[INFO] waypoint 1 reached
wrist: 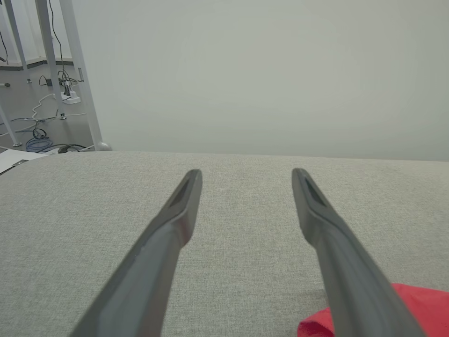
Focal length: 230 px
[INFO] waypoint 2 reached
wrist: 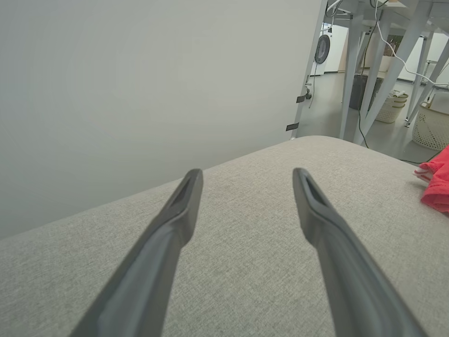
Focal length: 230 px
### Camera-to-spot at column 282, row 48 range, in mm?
596 mm

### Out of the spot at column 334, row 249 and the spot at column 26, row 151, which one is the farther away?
The spot at column 26, row 151

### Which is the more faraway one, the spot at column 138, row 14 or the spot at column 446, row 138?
The spot at column 446, row 138

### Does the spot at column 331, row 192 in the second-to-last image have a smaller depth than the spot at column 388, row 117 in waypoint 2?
Yes

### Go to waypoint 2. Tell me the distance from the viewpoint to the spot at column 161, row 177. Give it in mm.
550 mm

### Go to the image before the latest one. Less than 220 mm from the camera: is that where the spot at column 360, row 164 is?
No

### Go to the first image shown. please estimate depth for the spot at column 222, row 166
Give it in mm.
408 mm

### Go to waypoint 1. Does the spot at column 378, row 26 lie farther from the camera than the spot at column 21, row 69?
No

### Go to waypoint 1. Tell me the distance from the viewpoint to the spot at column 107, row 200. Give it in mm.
319 mm

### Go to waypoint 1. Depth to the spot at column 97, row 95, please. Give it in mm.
629 mm

